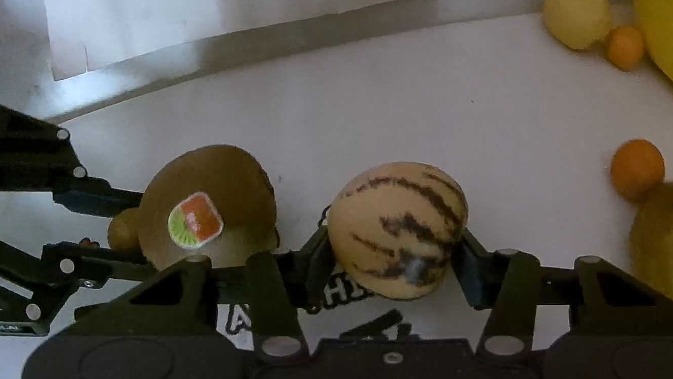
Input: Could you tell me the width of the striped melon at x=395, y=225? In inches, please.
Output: It's about 1.6 inches across.
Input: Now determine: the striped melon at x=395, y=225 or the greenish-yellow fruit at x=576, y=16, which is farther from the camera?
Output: The greenish-yellow fruit is the farther one.
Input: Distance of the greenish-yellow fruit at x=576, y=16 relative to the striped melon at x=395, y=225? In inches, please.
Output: Around 8.8 inches.
